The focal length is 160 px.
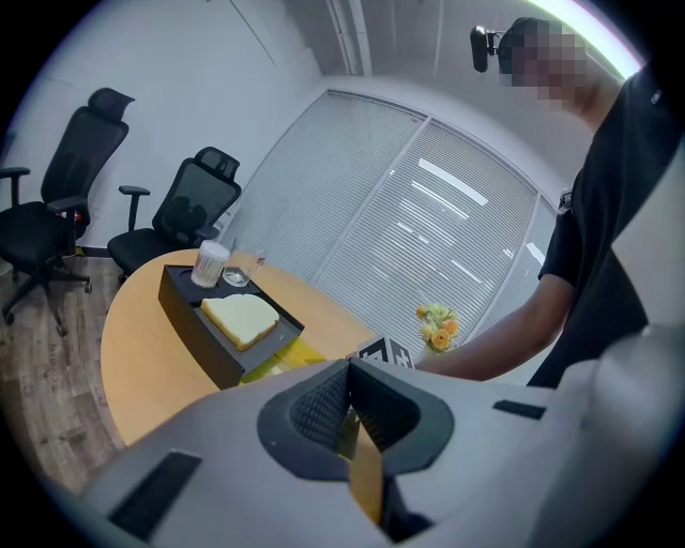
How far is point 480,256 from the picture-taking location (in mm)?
878

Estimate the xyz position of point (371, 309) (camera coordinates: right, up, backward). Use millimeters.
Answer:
(184, -225, -1038)

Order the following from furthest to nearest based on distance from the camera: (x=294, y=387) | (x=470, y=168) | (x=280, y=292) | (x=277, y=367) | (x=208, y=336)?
(x=470, y=168) → (x=280, y=292) → (x=277, y=367) → (x=208, y=336) → (x=294, y=387)

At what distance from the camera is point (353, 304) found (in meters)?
1.065

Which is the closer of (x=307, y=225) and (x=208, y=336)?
(x=208, y=336)

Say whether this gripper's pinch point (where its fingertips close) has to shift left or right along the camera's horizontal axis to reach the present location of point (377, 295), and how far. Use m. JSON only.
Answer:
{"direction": "right", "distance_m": 0.209}

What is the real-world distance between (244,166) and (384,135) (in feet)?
4.095

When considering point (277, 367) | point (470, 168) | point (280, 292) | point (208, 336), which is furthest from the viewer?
point (470, 168)

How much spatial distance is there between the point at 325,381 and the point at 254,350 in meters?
0.224

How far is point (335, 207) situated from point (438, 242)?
2.416 feet

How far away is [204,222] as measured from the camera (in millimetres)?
901

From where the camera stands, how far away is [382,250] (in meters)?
1.024

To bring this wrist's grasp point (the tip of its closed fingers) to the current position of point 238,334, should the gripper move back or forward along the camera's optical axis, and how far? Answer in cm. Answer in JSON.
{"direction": "forward", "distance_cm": 10.4}

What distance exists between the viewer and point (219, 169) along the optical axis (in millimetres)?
869

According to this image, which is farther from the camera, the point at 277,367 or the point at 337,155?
the point at 337,155

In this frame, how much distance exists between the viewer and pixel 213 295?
25.2 cm

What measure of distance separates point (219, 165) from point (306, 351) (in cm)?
135.9

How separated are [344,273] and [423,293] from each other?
1.749ft

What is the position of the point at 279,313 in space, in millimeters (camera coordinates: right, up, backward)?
(-156, -92, -374)

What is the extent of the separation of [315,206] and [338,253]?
406 millimetres

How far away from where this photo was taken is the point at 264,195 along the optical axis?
4.077ft

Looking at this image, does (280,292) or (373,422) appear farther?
(280,292)

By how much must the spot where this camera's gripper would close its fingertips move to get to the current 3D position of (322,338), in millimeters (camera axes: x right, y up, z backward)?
(-79, -159, -409)

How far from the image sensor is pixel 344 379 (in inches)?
3.45

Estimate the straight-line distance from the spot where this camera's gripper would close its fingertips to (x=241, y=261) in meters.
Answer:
0.323

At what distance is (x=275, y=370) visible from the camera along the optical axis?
0.282 meters

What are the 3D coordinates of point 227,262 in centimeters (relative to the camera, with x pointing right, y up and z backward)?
(-26.1, 2.9, -31.6)
